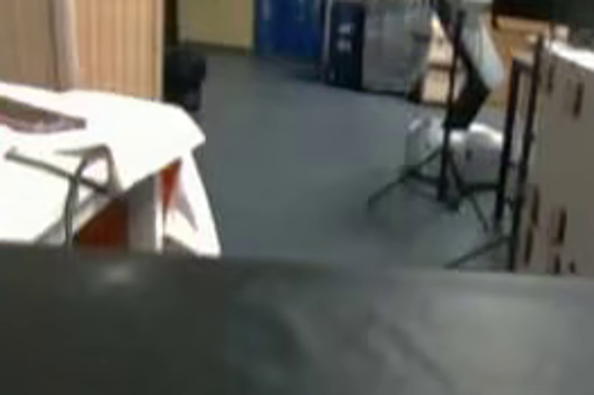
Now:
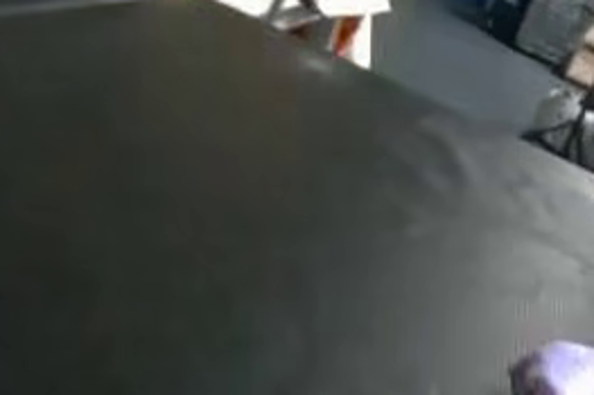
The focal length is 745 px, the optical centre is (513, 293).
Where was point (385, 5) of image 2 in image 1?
[198, 138]
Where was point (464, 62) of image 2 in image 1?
[318, 123]
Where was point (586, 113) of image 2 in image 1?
[451, 135]
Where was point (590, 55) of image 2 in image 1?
[437, 73]
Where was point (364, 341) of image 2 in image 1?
out of view
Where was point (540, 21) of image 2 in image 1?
[379, 58]
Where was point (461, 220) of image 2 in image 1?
out of view
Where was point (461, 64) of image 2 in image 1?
[316, 127]
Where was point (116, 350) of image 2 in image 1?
out of view
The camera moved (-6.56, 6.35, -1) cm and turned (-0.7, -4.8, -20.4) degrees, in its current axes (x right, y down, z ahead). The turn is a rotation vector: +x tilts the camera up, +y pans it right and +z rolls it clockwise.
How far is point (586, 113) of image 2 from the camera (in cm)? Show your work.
Match in image 1: (451, 135)
Lens distortion: small
With the camera's turn undone = (451, 135) rotated by (0.7, 4.8, 20.4) degrees = (573, 125)
Parallax in x = 573 - 586 = -13 px
Pixels from centre = 573 - 513 = 60 px
Depth = (focal length * move right - pixels from centre * move ahead) / parallax = (745 * (-6.56) - 60 * (-1)) / (-13) = (-4887.2 - (-60)) / (-13) = -4827.2 / (-13) = 371.3 cm
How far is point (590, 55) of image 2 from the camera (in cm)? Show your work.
Match in image 1: (437, 73)
Lens distortion: small
With the camera's turn undone = (437, 73) rotated by (0.7, 4.8, 20.4) degrees = (581, 62)
Parallax in x = 581 - 590 = -9 px, too small to triangulate
Estimated depth ~ 594.0 cm
